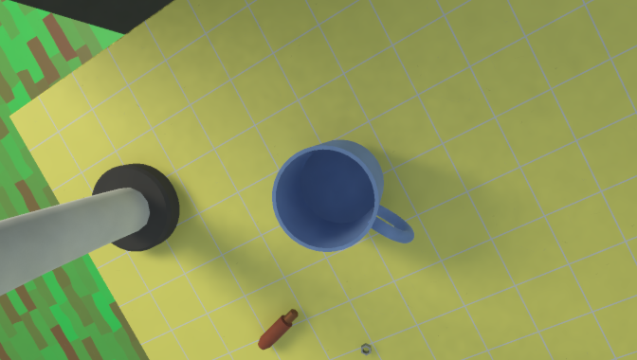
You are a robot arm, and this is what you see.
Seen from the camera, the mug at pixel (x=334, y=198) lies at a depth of 16.1 inches.
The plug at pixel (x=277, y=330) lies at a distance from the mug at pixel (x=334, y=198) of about 5.7 inches.
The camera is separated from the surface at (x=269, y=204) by 16.8 inches.
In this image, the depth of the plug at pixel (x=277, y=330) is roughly 16.8 inches.
